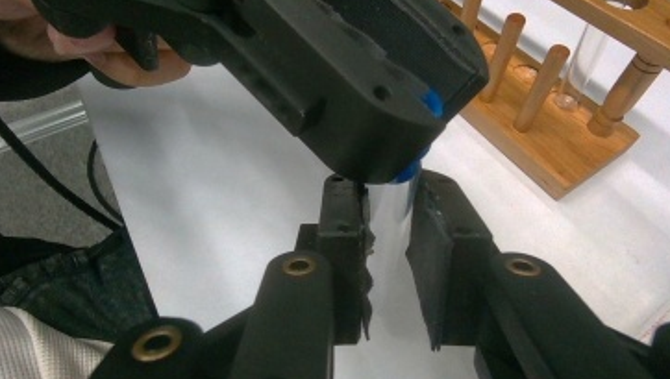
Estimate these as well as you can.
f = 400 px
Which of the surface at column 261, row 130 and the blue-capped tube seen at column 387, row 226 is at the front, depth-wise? the blue-capped tube seen at column 387, row 226
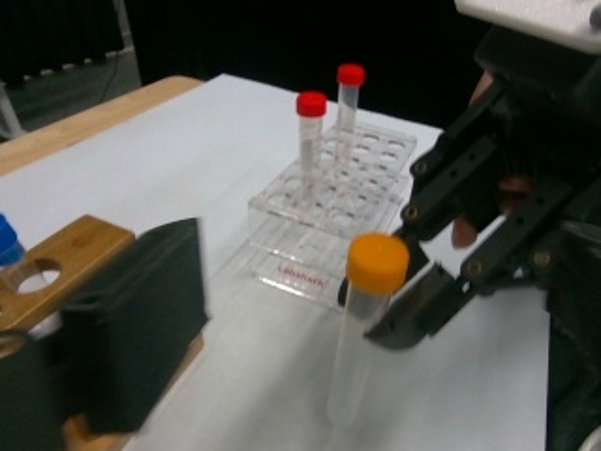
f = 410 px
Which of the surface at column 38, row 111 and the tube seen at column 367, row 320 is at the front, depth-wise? the tube seen at column 367, row 320
